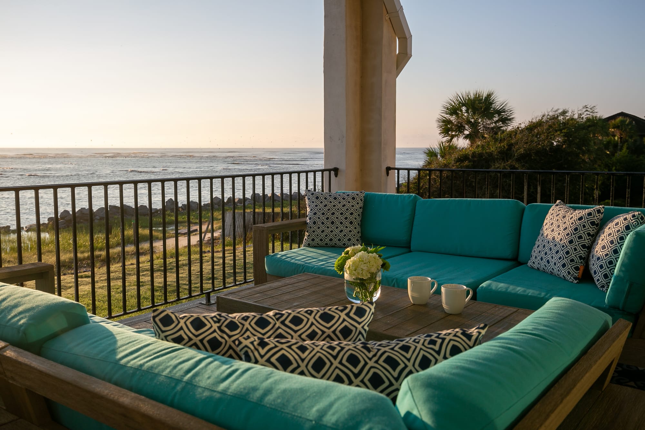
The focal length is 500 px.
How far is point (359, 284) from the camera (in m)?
2.121
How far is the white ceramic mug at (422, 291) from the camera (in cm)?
215.6
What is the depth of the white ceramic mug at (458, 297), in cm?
201.4
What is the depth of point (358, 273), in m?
2.107
